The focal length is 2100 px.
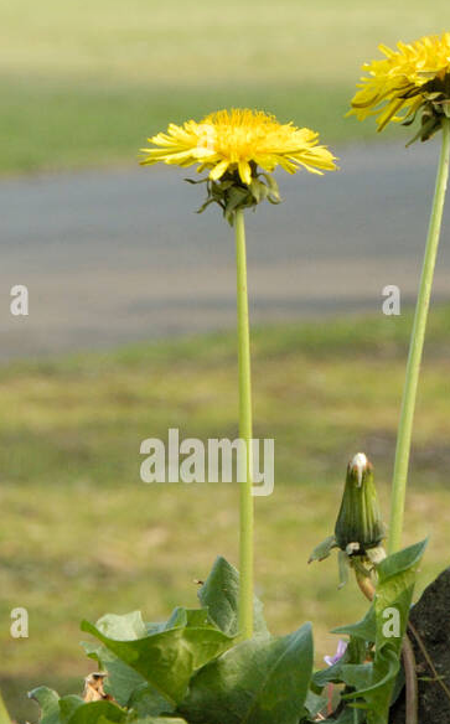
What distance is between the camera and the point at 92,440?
26.9 feet

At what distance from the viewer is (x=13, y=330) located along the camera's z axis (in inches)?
407

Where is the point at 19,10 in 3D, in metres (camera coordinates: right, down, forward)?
(-2.76, -4.70, 28.51)

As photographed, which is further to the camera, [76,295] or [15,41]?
[15,41]

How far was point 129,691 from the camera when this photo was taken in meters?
2.31

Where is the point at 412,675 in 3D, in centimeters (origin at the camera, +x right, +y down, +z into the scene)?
(21, 35, 235)

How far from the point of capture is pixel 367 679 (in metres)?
2.45

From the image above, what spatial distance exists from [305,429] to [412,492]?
1015 millimetres

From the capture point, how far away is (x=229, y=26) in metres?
25.3

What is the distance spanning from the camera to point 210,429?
26.6 ft

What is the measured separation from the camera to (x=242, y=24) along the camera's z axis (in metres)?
25.6

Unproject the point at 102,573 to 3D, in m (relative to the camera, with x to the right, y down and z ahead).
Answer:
(-0.38, 0.66, 6.53)

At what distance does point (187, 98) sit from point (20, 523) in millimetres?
11965

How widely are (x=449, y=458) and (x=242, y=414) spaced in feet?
18.4

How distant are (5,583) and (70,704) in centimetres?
421

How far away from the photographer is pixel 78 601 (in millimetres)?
6241

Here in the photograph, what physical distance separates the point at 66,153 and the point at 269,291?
17.2 feet

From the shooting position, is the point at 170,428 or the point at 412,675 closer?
the point at 412,675

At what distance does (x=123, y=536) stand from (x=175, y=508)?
17.1 inches

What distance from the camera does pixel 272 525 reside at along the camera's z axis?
23.1 ft

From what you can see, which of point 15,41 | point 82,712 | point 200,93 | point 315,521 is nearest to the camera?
point 82,712

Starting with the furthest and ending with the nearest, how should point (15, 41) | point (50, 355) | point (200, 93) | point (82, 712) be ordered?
point (15, 41), point (200, 93), point (50, 355), point (82, 712)
